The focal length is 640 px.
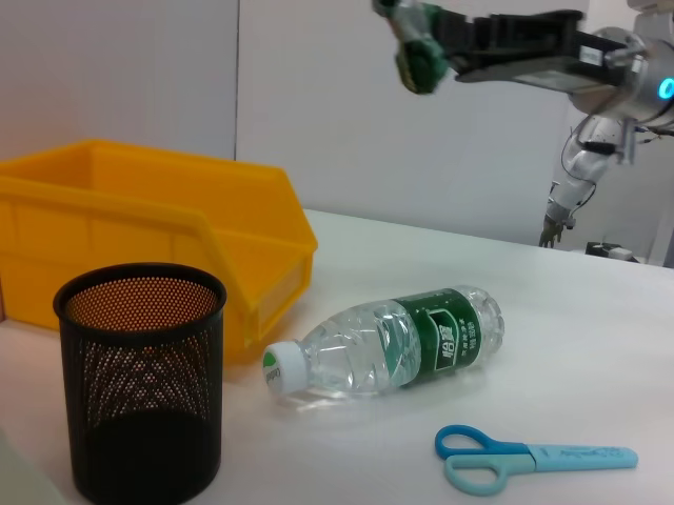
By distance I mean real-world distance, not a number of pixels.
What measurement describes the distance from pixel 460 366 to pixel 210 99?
465 mm

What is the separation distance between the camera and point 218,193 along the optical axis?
0.538m

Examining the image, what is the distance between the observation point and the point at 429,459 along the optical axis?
38.1cm

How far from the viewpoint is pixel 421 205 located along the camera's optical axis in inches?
31.65

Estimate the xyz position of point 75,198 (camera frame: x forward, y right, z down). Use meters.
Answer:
(0.427, -0.168, -0.038)

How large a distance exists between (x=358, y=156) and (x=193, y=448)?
53.3 centimetres

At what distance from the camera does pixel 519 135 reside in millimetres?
747

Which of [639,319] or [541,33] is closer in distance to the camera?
[541,33]

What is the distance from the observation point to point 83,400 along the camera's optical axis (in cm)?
30.5

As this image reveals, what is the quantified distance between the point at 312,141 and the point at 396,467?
51.9cm

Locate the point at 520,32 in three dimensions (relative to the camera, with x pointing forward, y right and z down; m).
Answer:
(0.428, 0.126, -0.148)

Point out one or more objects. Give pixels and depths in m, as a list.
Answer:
- bin [159,233]: 0.418 m

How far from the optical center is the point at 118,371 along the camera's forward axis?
0.296 m

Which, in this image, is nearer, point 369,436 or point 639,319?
point 369,436

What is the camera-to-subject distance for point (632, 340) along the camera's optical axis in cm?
55.1

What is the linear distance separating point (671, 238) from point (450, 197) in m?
1.442

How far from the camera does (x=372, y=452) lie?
0.383 metres

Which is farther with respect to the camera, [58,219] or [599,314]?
[599,314]
